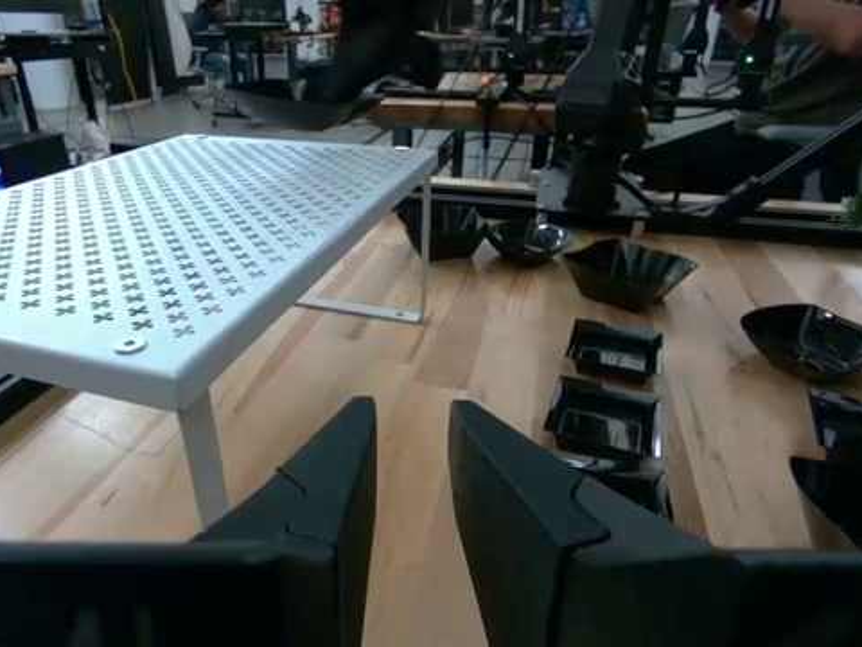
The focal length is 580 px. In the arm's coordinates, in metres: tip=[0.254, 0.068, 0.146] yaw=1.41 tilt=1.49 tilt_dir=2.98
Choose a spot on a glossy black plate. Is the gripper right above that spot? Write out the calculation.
Glossy black plate: pixel (810, 342)
Spot straight below the gripper: below the image
Gap right in the image ≈ 0.309 m
Gap up in the image ≈ 0.284 m
Image right, in the arm's axes = (cos(yaw), sin(yaw)) = (cos(1.41), sin(1.41)) = (0.160, 0.987)
Image up, in the arm's axes = (-sin(yaw), cos(yaw)) = (-0.987, 0.160)
Move = gap right × image right + gap up × image up = 0.309 × (0.160, 0.987) + 0.284 × (-0.987, 0.160) = (-0.231, 0.350) m
New position = tip + move = (0.254, 0.068) + (-0.231, 0.350) = (0.023, 0.418) m
Distance to move = √((-0.231)² + 0.350²) = 0.419 m
Lined up (within 0.02 m)? 0.419 ≥ 0.02, so no
